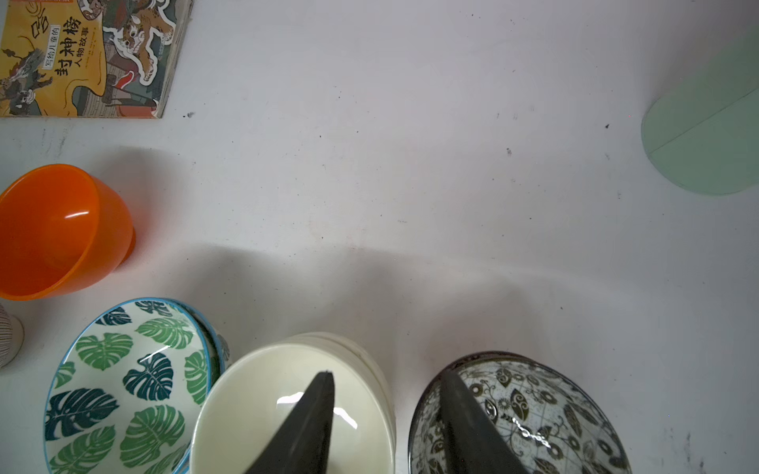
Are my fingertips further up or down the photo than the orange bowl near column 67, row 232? Down
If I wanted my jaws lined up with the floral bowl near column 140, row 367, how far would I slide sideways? Left by 20.2 centimeters
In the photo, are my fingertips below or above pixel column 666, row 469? Above
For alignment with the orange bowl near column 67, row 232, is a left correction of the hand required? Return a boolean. True
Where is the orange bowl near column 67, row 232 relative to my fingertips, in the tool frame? Left by 31.6 centimeters, down by 2.8 centimeters and forward by 17.2 centimeters
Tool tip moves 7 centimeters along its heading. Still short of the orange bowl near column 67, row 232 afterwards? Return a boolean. True
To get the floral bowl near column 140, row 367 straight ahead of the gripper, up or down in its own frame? Down
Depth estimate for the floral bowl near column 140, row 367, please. 22.0 centimeters
